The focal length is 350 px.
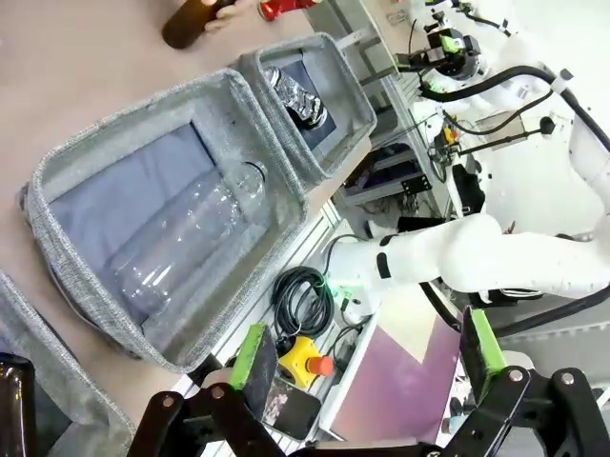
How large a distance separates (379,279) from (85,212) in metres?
0.59

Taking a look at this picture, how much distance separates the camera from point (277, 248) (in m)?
0.43

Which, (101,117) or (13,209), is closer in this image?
(13,209)

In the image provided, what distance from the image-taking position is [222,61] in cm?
51.5

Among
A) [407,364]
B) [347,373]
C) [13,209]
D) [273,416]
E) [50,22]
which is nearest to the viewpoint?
[13,209]

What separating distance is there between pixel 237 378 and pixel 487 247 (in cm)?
56.3

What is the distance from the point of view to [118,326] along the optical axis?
0.896 feet

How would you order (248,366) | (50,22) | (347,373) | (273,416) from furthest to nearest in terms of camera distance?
(347,373)
(273,416)
(50,22)
(248,366)

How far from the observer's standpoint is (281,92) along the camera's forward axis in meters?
0.56

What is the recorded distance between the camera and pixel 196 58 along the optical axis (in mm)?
475

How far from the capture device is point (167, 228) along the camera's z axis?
1.294 ft

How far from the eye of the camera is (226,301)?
1.284 ft

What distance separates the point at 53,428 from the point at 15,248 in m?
0.19

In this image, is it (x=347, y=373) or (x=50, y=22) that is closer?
(x=50, y=22)

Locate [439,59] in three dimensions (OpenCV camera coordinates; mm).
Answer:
(235, -304, 518)

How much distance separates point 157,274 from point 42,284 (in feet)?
0.45

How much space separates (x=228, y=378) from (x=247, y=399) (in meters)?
0.01

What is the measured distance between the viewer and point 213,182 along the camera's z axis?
452 millimetres

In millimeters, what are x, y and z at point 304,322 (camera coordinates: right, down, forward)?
(-1, 188, 718)

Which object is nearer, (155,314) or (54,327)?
(54,327)

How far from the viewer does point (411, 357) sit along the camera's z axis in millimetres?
851

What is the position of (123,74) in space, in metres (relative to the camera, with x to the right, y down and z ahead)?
(-0.239, -0.209, 0.377)

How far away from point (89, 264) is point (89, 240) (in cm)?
2.5
